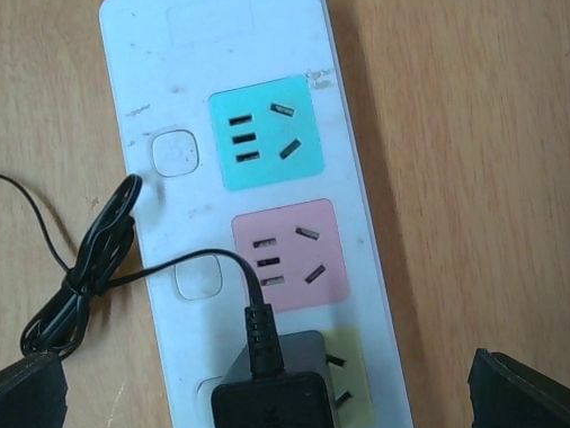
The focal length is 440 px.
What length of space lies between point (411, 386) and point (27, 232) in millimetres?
166

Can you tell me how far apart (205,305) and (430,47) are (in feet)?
0.434

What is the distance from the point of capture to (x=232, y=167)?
0.147 meters

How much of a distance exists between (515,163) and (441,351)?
7.9 cm

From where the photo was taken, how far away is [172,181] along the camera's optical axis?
0.147 metres

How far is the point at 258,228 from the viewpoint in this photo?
0.146 meters

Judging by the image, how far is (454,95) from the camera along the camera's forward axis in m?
0.178

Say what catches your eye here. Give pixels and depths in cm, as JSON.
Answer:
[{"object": "socket", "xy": [210, 27], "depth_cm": 14.9}]

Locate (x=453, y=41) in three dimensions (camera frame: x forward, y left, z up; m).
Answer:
(0.179, -0.067, 0.069)

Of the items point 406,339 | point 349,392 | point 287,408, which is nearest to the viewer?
point 287,408

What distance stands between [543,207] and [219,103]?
0.426ft

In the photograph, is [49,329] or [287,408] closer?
[287,408]

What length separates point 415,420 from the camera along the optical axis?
17.1cm

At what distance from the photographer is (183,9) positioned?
5.89 inches

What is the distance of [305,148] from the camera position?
0.147m

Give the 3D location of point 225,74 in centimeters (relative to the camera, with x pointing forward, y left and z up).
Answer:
(14.8, 2.0, 4.7)

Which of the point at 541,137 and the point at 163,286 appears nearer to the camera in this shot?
the point at 163,286

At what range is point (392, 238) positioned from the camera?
6.90 inches
